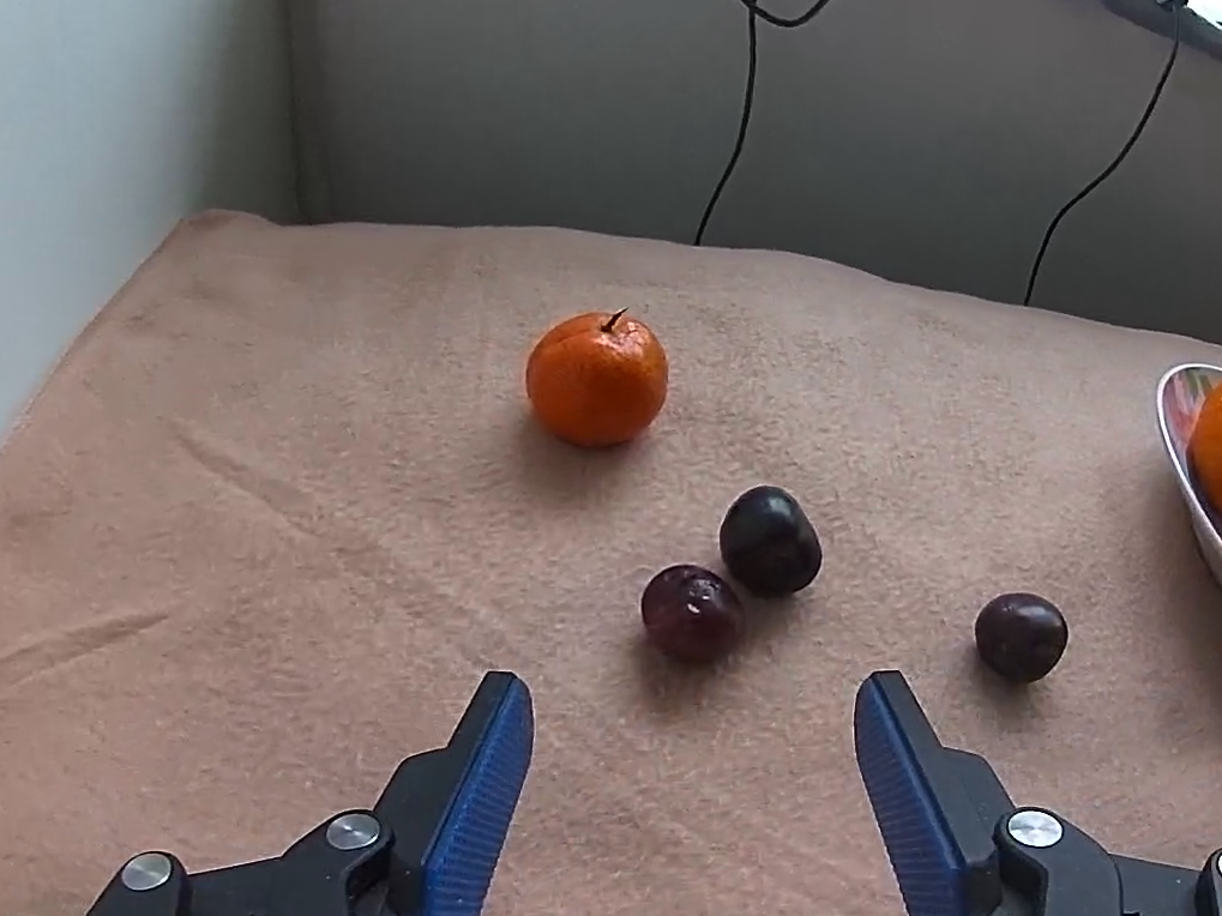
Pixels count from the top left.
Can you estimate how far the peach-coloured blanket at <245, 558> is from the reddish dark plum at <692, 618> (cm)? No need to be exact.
12
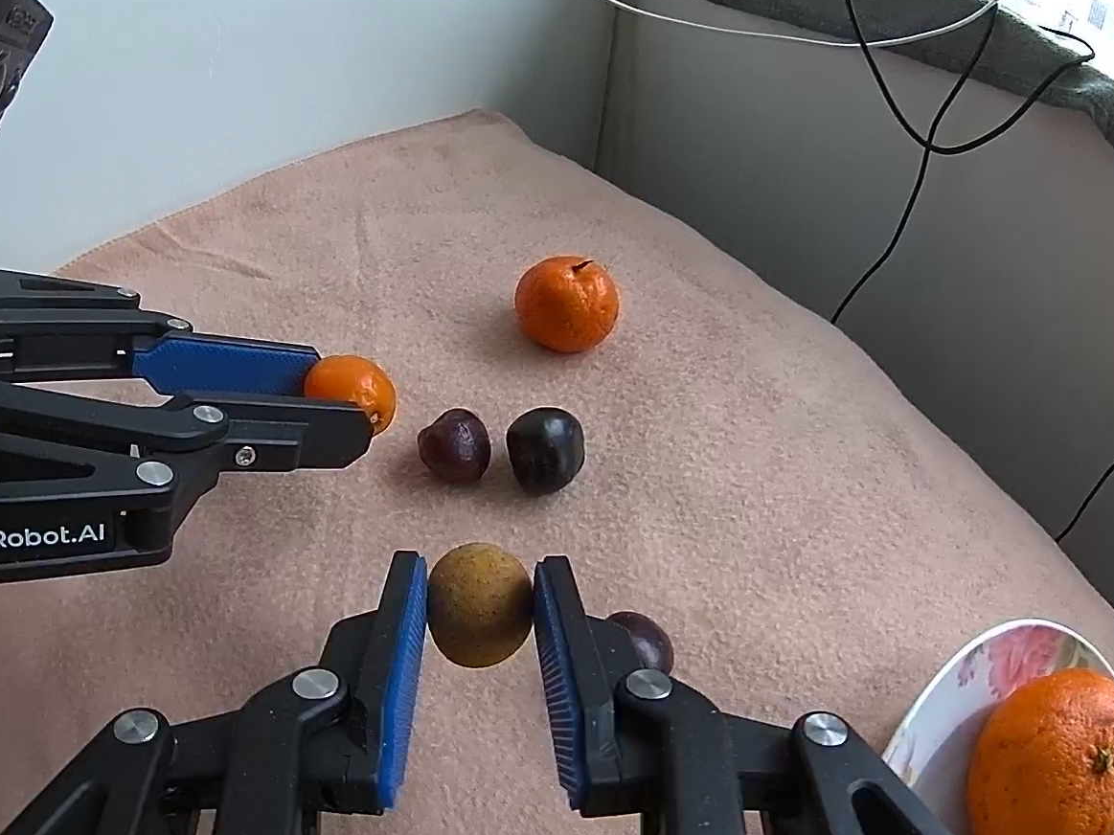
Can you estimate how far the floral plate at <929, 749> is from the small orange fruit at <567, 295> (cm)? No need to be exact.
20
